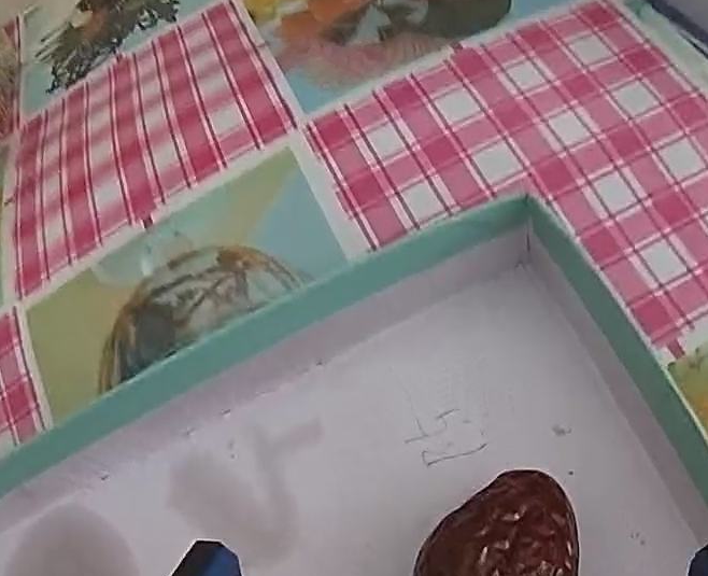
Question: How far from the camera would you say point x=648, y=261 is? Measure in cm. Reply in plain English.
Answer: The camera is separated from point x=648, y=261 by 17.6 centimetres.

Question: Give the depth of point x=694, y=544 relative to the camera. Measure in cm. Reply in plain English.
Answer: By my estimate, point x=694, y=544 is 13.5 centimetres from the camera.

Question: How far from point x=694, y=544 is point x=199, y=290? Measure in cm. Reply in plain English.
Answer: Taking depth into account, point x=199, y=290 and point x=694, y=544 are 16.2 centimetres apart.

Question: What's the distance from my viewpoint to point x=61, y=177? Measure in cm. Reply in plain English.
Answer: The camera is separated from point x=61, y=177 by 25.5 centimetres.

